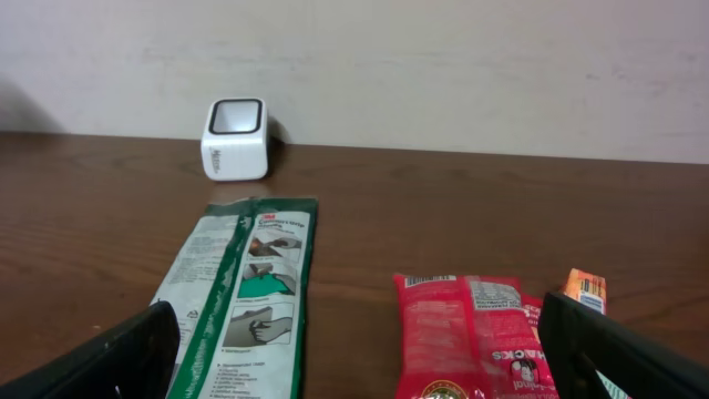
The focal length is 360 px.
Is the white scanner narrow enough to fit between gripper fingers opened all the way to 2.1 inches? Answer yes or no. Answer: No.
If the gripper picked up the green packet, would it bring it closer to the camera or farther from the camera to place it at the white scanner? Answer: farther
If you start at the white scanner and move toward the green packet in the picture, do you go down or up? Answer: down
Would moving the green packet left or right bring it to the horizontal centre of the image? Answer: right
